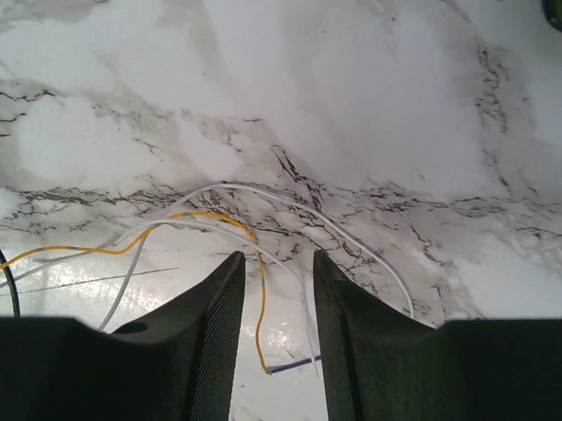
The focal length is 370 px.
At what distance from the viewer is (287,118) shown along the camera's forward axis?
0.176m

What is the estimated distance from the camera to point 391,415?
0.046 m

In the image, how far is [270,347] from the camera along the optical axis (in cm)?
20.6

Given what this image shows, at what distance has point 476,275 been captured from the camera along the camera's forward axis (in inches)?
7.73

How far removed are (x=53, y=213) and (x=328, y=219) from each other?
0.137m

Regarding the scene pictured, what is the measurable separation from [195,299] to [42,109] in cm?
13.8

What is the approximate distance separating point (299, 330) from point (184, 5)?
169mm

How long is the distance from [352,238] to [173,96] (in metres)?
0.110

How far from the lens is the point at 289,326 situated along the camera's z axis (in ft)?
0.664

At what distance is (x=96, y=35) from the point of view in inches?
6.52

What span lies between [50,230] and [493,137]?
22.4 centimetres

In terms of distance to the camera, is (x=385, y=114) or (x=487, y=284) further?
(x=487, y=284)

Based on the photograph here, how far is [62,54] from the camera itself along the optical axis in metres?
0.168

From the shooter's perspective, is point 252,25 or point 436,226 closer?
point 252,25

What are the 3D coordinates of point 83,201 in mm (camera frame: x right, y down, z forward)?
(-98, -4, 184)

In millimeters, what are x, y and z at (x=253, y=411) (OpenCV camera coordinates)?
(-16, 118, 216)

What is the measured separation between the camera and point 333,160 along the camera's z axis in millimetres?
180

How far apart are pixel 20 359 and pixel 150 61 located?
16.3cm

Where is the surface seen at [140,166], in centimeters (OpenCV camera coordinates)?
(-6.8, -2.1, 18.0)

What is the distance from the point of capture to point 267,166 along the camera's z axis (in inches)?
7.12
